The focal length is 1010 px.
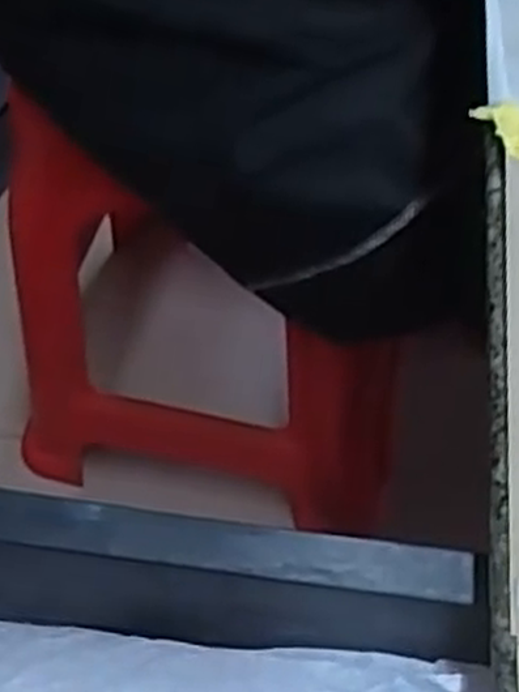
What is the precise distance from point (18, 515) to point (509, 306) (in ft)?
0.54

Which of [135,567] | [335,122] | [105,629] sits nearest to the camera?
[135,567]

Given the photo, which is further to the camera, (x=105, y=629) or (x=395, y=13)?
(x=395, y=13)

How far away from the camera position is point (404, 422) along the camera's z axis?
103.2 cm

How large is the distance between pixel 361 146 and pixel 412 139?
2.9 centimetres

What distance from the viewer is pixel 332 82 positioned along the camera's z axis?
0.58m

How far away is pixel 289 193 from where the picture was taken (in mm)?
600

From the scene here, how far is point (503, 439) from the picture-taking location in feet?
0.99

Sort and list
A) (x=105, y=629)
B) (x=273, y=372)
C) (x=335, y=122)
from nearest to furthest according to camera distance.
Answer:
(x=105, y=629), (x=335, y=122), (x=273, y=372)

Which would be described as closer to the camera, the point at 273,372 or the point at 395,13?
the point at 395,13

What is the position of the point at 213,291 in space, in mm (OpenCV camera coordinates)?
(-53, -66, 1227)

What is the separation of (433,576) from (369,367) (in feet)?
2.35

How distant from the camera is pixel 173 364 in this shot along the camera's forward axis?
129.6 cm

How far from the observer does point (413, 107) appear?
0.56m

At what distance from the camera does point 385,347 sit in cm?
99.8

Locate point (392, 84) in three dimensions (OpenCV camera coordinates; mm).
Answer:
(76, -150, 570)

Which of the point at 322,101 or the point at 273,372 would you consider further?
the point at 273,372

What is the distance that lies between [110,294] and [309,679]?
0.98m

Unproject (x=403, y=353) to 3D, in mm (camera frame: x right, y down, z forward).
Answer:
(143, 7, 995)

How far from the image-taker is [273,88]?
0.59m

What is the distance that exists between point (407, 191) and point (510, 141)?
21.5 centimetres

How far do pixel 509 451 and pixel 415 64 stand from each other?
0.34 m

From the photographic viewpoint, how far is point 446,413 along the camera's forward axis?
1012mm
